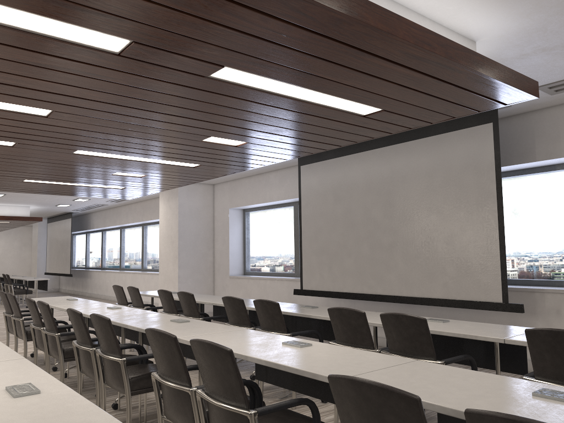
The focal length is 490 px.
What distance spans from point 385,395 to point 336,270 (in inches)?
218

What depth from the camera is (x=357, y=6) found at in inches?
93.1

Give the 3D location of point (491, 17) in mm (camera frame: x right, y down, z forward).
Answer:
(1430, -1326, 3342)

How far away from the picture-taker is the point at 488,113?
5.32 m

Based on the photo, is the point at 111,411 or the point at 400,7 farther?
the point at 111,411

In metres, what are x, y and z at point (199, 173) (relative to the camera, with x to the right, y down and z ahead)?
(-1.12, -0.52, 6.66)

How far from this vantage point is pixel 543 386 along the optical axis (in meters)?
2.00

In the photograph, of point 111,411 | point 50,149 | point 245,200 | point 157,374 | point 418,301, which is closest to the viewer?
point 157,374

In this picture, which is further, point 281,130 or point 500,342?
point 281,130

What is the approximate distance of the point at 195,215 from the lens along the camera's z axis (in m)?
10.5

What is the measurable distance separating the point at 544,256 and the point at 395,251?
1722 mm

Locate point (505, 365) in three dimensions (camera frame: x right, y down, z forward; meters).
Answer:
(1.67, 1.15, 3.64)

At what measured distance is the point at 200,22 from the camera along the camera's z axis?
2.37 metres

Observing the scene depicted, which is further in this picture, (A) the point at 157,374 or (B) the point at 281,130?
(B) the point at 281,130

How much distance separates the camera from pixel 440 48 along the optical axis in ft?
9.22

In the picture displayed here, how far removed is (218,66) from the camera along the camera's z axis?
2.93 metres

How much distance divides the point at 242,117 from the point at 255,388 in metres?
2.18

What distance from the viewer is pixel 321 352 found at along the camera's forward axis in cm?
275

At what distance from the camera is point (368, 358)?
2584 mm

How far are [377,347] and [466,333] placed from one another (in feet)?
3.60

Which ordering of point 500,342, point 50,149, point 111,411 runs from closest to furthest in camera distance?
1. point 500,342
2. point 111,411
3. point 50,149

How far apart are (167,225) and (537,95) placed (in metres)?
8.37

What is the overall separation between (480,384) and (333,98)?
2241 mm
